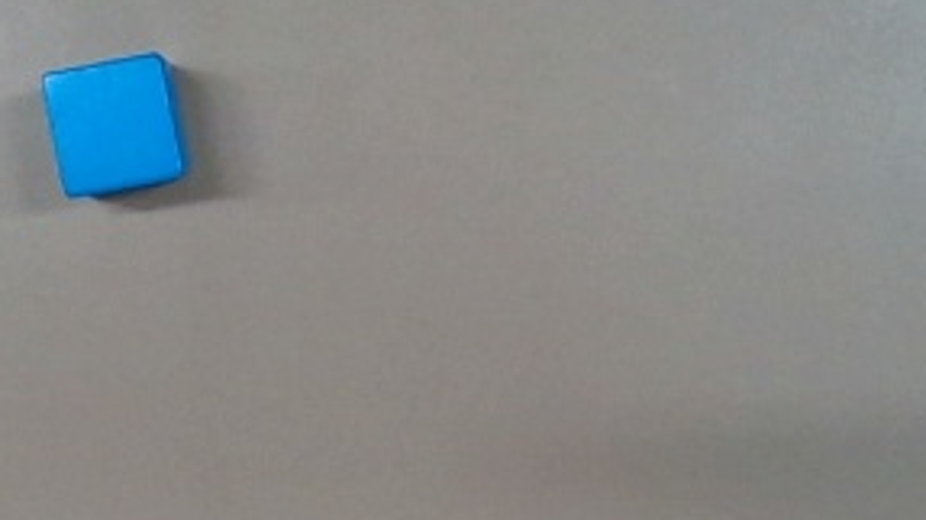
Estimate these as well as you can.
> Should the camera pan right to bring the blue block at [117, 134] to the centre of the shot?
no
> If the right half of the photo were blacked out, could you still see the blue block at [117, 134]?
yes
